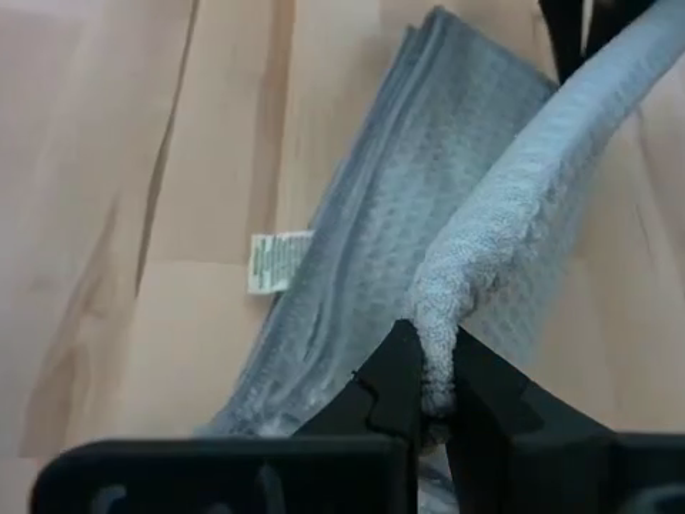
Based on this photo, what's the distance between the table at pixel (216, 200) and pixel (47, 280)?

61 mm.

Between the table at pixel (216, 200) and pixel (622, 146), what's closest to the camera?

The table at pixel (216, 200).

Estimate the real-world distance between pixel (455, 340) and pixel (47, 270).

141 mm.

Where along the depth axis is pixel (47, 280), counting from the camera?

161 mm.

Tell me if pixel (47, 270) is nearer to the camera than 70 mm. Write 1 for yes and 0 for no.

0

